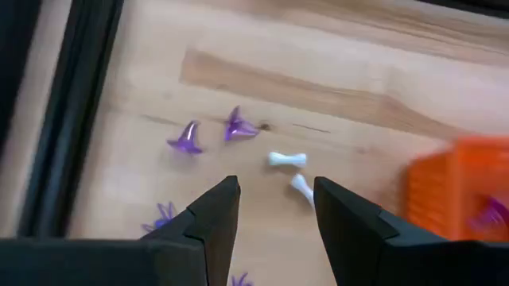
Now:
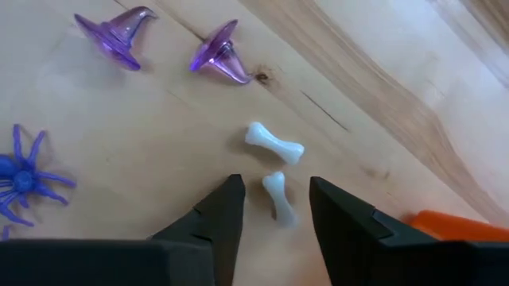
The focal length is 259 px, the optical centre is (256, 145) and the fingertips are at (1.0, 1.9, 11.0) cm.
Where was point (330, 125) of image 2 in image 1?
[317, 134]
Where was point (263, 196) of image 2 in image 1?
[295, 192]
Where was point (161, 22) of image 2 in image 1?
[203, 124]
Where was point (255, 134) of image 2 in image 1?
[273, 158]
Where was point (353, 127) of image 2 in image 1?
[332, 129]
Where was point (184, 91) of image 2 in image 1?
[227, 152]
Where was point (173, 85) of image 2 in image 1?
[220, 152]
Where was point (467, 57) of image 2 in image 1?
[392, 53]
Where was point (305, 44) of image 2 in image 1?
[281, 98]
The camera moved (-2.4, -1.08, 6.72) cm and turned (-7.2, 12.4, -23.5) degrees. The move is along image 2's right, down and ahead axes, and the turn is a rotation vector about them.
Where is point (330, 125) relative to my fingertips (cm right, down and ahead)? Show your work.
Match in image 1: (317, 134)
Lens distortion: small
Without the rotation = (317, 134) rotated by (7.2, -12.4, 23.5) degrees = (267, 116)
Shift in x = 267 − 330 = -63 px
Pixels from centre = 267 − 256 = 11 px
Depth = (focal length × move right − pixels from centre × move ahead) / shift = (259 × (-2.4) − 11 × 6.72) / (-63) = (-621.6 − 73.92) / (-63) = -695.52 / (-63) = 11.0 cm
Right of the camera = (x − centre x) × depth / focal length = (330 − 256) × 11.0 / 259 = 3.1 cm
Down from the camera = (y − centre y) × depth / focal length = (125 − 145) × 11.0 / 259 = -0.8 cm
Offset = (right, down, depth) − fingertips = (3.1, -0.8, 11.0) − (1.0, 1.9, 11.0) = (2.1, -2.7, 0.0) cm
Is that point where the fingertips would close? no
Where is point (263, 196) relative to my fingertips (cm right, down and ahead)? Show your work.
Match in image 1: (295, 192)
Lens distortion: small
Without the rotation = (295, 192) rotated by (7.2, -12.4, 23.5) degrees = (225, 160)
Shift in x = 225 − 263 = -38 px
Pixels from centre = 225 − 256 = -31 px
Depth = (focal length × move right − pixels from centre × move ahead) / shift = (259 × (-2.4) − (-31) × 6.72) / (-38) = (-621.6 − (-208.32)) / (-38) = -413.28 / (-38) = 10.9 cm
Right of the camera = (x − centre x) × depth / focal length = (263 − 256) × 10.9 / 259 = 0.3 cm
Down from the camera = (y − centre y) × depth / focal length = (196 − 145) × 10.9 / 259 = 2.1 cm
Offset = (right, down, depth) − fingertips = (0.3, 2.1, 10.9) − (1.0, 1.9, 11.0) = (-0.7, 0.2, -0.1) cm
Is that point where the fingertips would close? yes
